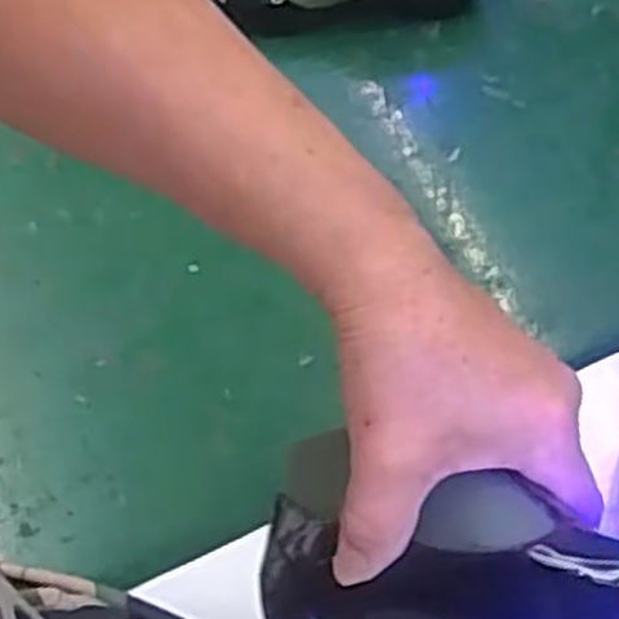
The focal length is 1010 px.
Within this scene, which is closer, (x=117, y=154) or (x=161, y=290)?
(x=117, y=154)

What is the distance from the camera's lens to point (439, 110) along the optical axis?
33.46 inches

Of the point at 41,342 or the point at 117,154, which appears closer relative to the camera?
the point at 117,154

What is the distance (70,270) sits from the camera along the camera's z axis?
2.696ft

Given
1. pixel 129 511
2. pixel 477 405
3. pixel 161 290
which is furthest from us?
pixel 161 290

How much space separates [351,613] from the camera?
40.4cm

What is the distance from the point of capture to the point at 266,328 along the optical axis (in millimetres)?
783

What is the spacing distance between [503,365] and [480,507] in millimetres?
52

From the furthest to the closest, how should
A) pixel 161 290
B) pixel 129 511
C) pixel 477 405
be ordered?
pixel 161 290
pixel 129 511
pixel 477 405

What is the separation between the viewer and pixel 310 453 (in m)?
0.442

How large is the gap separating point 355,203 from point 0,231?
543 mm

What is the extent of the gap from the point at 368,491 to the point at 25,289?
526 mm

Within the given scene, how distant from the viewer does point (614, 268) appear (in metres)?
0.780

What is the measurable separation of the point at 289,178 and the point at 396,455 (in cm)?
10.4

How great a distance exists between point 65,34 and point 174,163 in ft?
0.177

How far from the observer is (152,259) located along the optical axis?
819mm

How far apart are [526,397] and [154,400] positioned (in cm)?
45.8

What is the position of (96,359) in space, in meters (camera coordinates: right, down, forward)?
(-0.159, 0.038, 0.787)

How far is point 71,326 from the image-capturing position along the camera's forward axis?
799 mm

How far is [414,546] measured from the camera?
36.7cm

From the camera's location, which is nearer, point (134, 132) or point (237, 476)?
point (134, 132)

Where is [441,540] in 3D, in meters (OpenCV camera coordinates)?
(0.047, 0.083, 0.357)

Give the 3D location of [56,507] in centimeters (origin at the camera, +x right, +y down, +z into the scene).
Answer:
(-17.8, 14.1, 73.5)
